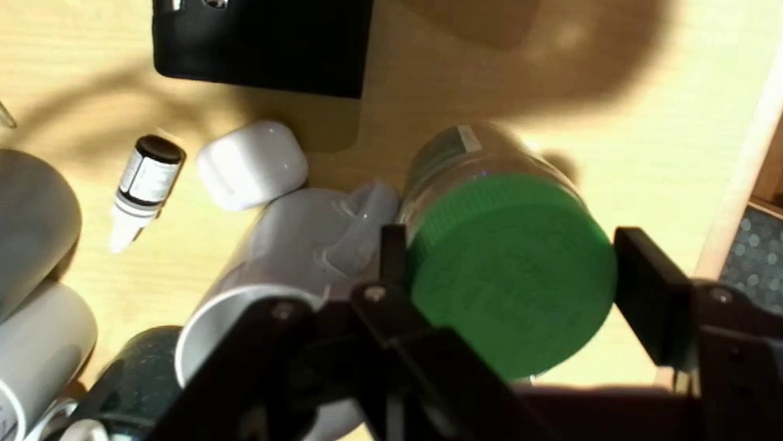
[INFO] closest between the green round lid and the small dropper bottle: the green round lid
[INFO] the white case grasp width: 2.3 inches
[INFO] distance from the white case at (x=253, y=164) to the black wallet at (x=264, y=3): 3.5 inches
